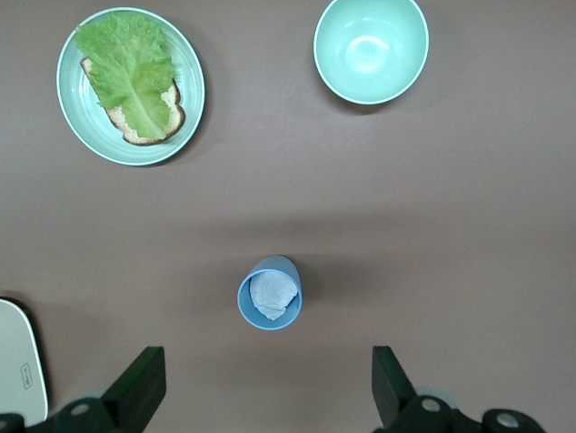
### Relative to the camera, is the surface at (245,14) farther off than the surface at (441,387)? True or false?
False

### Could you estimate how far the surface at (315,278) is from the camera? No need to be exact. Answer in a sentence.
The photo places the surface at (315,278) at a depth of 53 centimeters.

### Let me check the distance from the surface at (84,266) to the surface at (264,132). No need to be exact. Answer in a sentence.
The straight-line distance between the surface at (84,266) and the surface at (264,132) is 35 centimeters.

